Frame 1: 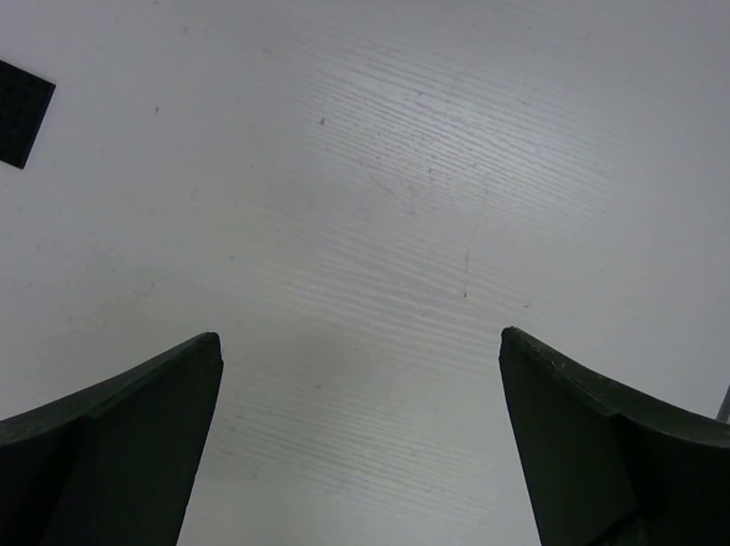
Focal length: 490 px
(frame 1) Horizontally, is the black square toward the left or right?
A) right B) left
B) left
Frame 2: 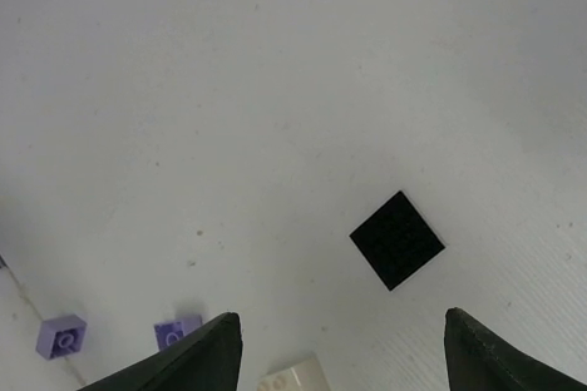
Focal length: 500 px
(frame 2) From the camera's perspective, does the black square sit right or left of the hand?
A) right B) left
A) right
